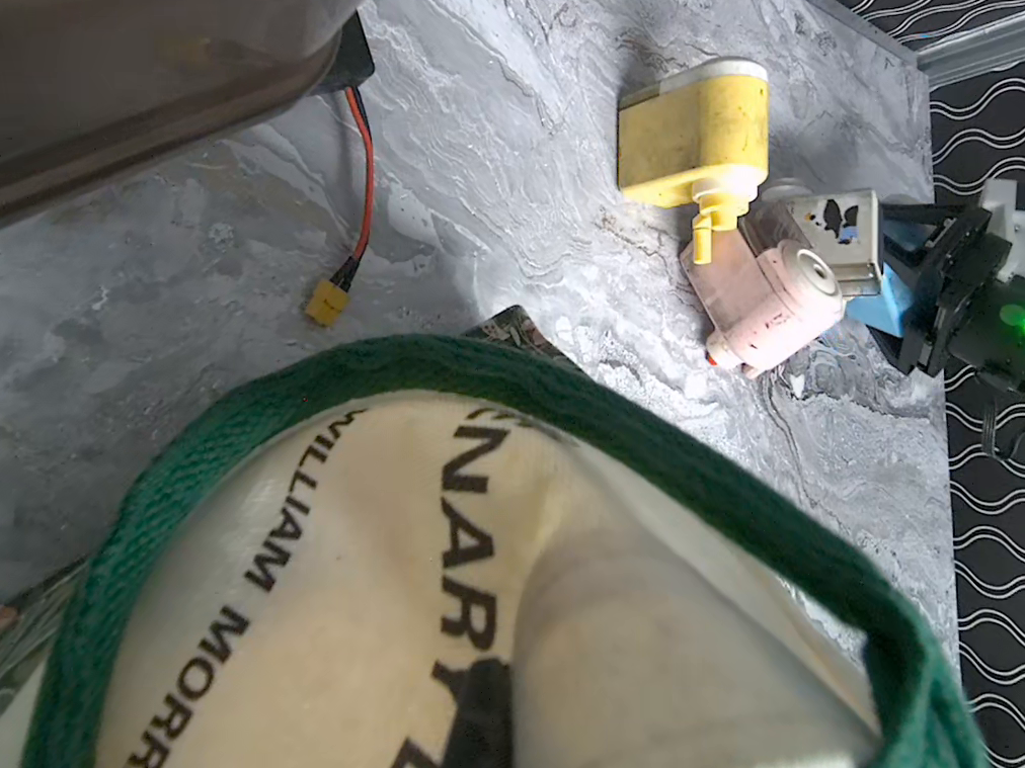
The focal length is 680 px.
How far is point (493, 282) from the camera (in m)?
0.355
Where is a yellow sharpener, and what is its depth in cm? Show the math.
Position in the image: (695, 120)
Endpoints: (618, 160), (767, 160)
Apparent span = 767 - 618 = 149 px
Actual span ~ 8.7 cm
Depth = focal length * actual span / apparent span = 680 * 8.7 / 149 = 39.7 cm
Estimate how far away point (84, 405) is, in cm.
24.0
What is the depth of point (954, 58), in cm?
74.7
